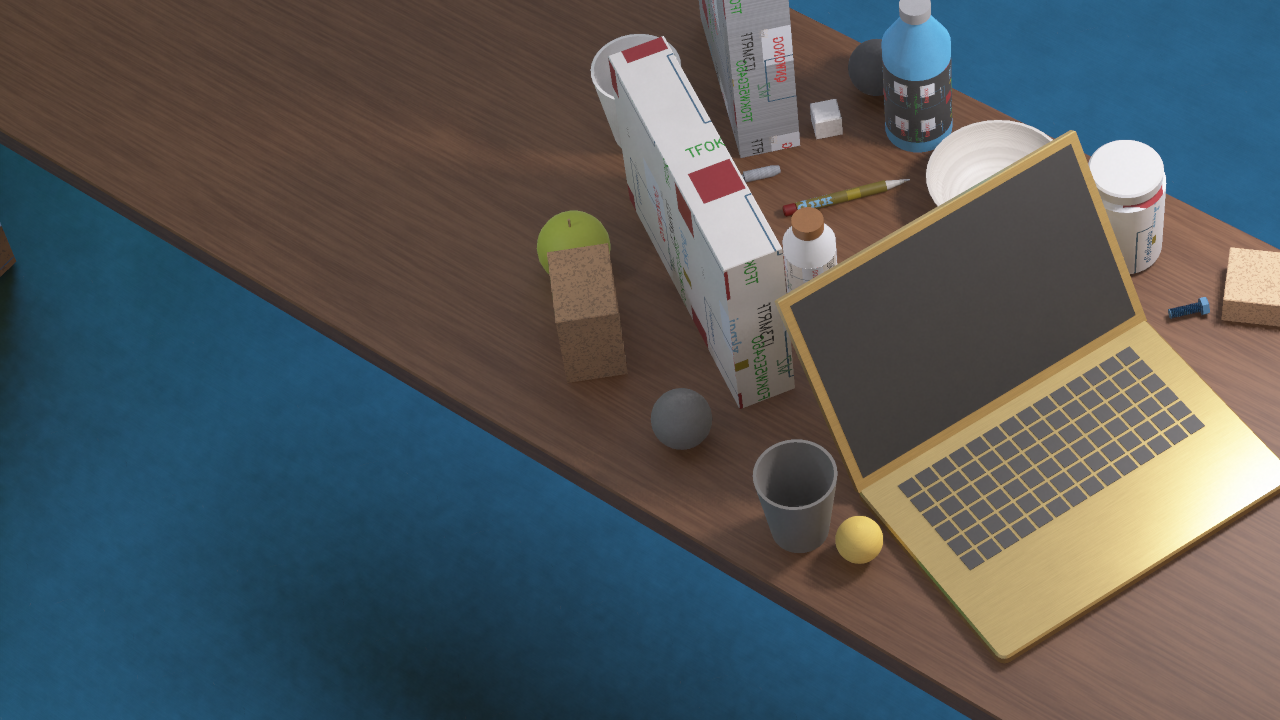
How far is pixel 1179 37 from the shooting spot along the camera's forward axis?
4077 mm

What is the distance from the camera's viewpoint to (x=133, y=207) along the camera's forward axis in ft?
10.217

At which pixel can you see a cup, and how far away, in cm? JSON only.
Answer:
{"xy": [796, 493], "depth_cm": 281.6}

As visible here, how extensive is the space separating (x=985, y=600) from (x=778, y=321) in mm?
314

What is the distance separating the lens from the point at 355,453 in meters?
3.810

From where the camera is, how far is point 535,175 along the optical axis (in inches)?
121.62

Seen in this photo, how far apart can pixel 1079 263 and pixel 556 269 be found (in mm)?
483

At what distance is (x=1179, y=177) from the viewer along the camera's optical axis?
155.16 inches

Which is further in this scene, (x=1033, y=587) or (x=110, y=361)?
(x=110, y=361)

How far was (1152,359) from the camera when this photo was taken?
9.433 ft

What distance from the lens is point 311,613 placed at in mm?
3680

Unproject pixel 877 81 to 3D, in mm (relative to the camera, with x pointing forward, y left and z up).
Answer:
(3069, -234, 275)

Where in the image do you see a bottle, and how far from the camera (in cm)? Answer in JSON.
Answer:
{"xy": [917, 79], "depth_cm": 297.2}

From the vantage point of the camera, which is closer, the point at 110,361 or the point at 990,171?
the point at 990,171

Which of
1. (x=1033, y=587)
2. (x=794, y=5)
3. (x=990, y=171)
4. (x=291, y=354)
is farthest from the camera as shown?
(x=794, y=5)

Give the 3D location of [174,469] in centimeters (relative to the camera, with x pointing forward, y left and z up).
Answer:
(382.1, 57.2, -13.5)

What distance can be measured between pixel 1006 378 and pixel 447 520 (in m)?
1.066

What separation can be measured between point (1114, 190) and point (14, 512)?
156.9cm

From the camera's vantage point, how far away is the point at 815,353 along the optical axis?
277.2 centimetres
